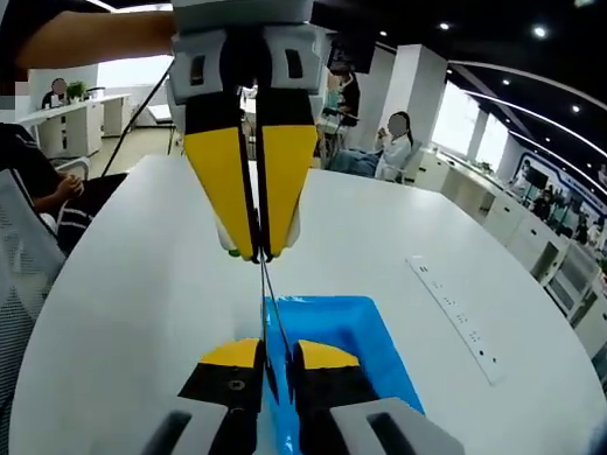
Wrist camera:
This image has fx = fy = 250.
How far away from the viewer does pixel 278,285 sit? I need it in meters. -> 0.316 meters.
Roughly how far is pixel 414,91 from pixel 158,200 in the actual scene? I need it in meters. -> 4.168 meters.
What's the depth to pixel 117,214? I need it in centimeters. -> 34.3 centimeters.
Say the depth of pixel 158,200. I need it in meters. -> 0.414 meters.
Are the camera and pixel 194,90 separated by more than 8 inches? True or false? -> False.
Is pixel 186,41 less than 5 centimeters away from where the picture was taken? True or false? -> False.
